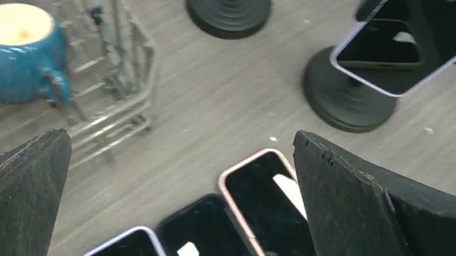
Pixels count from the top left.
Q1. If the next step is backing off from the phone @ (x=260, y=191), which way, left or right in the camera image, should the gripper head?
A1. left

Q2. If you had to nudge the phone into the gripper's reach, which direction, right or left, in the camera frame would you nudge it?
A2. left

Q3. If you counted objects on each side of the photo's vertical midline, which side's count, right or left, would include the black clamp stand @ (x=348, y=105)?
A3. right

